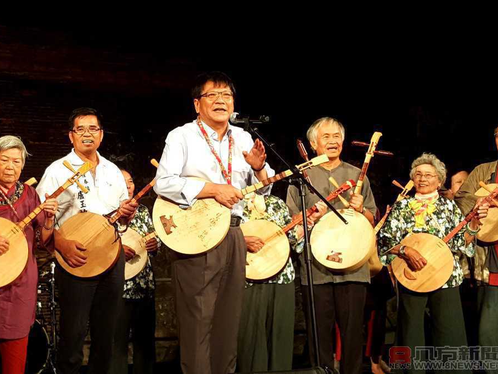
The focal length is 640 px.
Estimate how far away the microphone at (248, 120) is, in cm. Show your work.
Opposite edges: (229, 117), (269, 121)
Real span across the view ≈ 21.7 cm
Span in pixels = √((269 − 229)² + (121 − 117)²) = 40 px
Distance from the camera = focal length × real span ÷ span in pixels = 640 × 21.7 ÷ 40 = 347.2 cm
